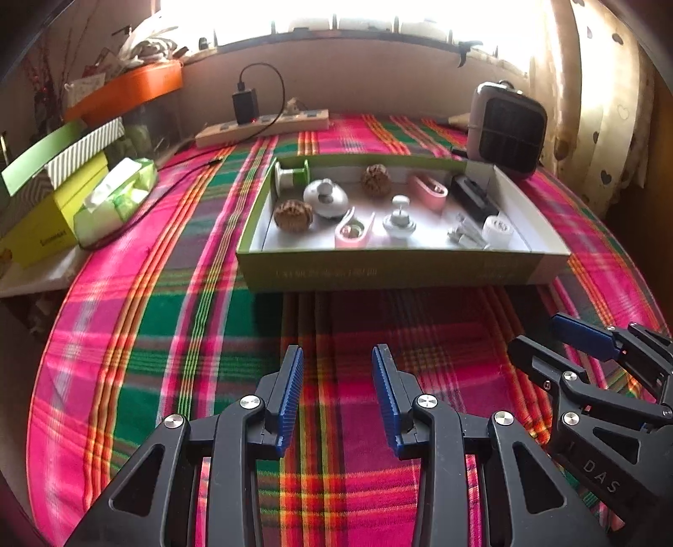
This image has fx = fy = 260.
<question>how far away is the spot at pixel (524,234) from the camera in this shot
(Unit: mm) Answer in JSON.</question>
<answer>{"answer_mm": 197}</answer>
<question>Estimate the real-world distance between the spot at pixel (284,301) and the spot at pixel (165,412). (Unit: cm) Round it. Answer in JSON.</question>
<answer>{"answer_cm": 10}</answer>
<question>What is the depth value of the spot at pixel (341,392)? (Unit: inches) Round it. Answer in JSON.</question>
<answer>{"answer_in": 5}</answer>
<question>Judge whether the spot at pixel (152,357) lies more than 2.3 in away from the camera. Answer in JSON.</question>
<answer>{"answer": true}</answer>
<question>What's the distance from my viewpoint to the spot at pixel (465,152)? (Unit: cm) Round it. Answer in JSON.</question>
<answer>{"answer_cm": 33}</answer>
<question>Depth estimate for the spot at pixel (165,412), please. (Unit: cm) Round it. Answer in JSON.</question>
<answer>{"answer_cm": 11}</answer>
